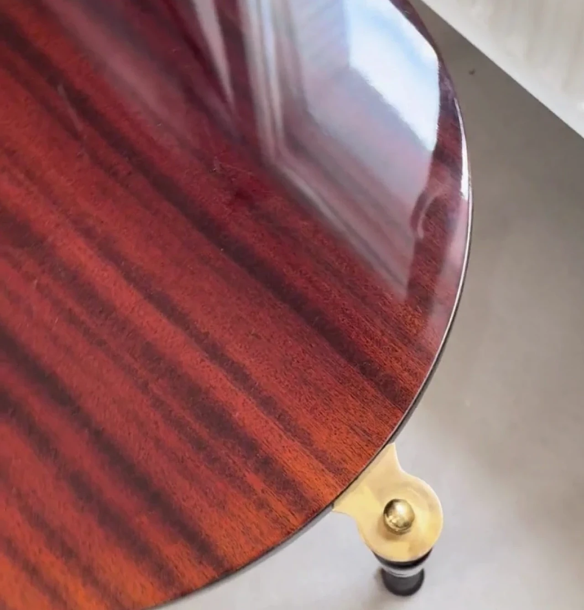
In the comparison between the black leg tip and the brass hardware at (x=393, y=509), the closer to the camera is the brass hardware.
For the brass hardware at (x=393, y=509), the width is 4.5 cm.
